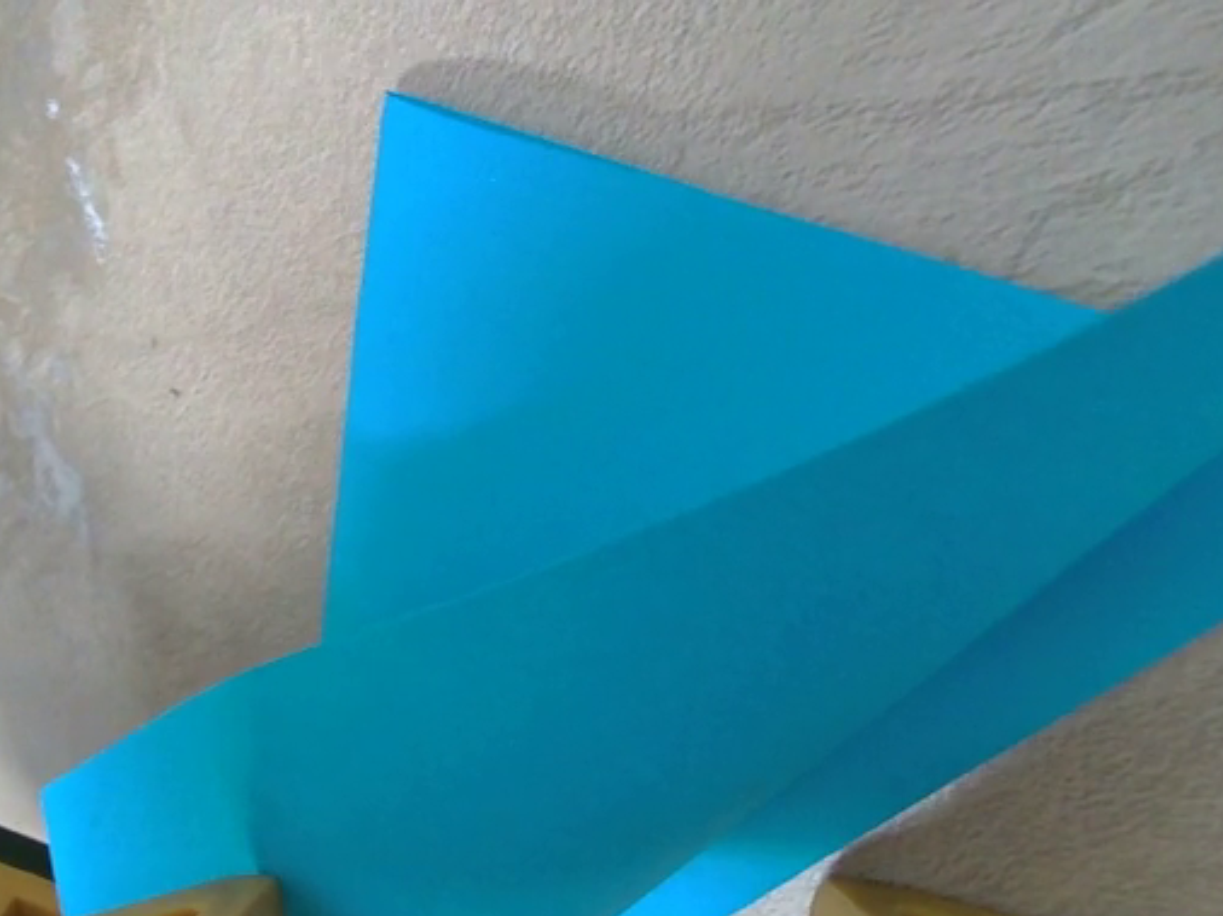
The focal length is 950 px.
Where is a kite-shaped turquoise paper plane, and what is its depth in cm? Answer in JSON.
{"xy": [750, 513], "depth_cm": 7.5}
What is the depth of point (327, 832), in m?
0.091
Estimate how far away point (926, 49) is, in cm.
6.4
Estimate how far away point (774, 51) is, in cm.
6.9
